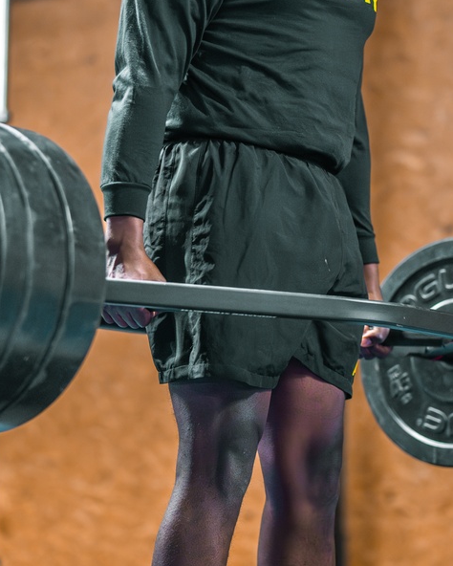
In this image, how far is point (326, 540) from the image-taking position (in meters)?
2.16

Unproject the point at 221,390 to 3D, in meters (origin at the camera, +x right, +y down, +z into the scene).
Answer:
(-0.01, 0.14, 1.98)

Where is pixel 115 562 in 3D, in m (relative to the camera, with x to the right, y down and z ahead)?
(-0.34, 0.86, 4.58)

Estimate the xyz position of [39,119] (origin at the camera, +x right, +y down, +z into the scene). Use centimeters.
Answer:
(-61, -53, 487)

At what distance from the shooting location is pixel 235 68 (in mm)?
2099

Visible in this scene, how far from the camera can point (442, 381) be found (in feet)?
8.37

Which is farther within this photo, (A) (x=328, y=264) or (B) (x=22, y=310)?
(A) (x=328, y=264)

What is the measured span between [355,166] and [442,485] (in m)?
2.03

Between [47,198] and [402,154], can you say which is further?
[402,154]

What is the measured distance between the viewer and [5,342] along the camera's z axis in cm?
161

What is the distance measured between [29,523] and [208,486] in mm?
2868

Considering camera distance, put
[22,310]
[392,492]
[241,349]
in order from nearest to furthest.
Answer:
[22,310] < [241,349] < [392,492]

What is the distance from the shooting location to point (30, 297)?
1.62 meters

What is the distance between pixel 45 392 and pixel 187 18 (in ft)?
2.00

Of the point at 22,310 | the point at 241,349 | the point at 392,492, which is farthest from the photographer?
the point at 392,492

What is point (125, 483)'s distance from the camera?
4.60 m

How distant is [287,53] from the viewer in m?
2.13

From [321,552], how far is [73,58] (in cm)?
300

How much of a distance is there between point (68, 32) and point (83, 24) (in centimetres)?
6

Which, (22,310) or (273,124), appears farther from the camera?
(273,124)

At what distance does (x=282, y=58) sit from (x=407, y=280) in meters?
0.64

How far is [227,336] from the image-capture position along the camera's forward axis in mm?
1955

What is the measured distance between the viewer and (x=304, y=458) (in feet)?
7.03
